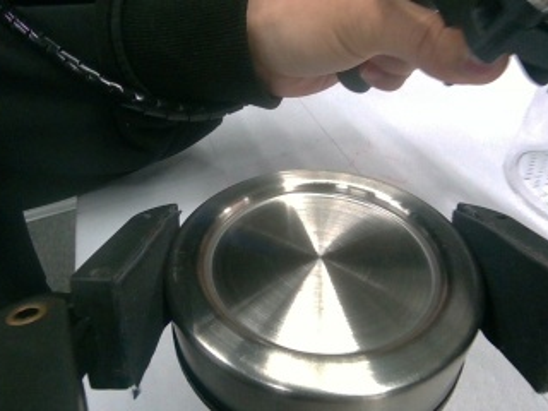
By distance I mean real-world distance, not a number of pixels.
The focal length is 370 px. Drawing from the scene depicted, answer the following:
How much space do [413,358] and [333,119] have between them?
289mm

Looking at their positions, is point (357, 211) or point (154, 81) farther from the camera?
point (154, 81)

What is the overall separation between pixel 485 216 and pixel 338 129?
24.5 centimetres

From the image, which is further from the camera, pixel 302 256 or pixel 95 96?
pixel 95 96

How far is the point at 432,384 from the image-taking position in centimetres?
6.3

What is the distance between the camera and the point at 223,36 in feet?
0.614

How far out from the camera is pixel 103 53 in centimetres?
20.0

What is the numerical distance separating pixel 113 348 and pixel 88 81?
0.186 metres

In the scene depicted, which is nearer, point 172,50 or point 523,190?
point 172,50

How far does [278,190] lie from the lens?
0.304 ft

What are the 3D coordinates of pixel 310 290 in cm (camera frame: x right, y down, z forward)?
(0.7, 1.7, 7.4)

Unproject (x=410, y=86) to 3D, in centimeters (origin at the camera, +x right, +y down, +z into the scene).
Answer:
(13.4, -11.7, 36.3)

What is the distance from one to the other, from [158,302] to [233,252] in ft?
0.061

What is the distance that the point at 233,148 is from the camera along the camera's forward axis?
0.308 m

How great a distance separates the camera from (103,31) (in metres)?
0.195

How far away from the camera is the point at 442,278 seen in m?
0.076

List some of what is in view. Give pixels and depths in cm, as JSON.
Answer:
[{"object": "metal lid", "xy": [322, 274], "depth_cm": 7.7}]

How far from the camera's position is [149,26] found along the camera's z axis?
190 millimetres
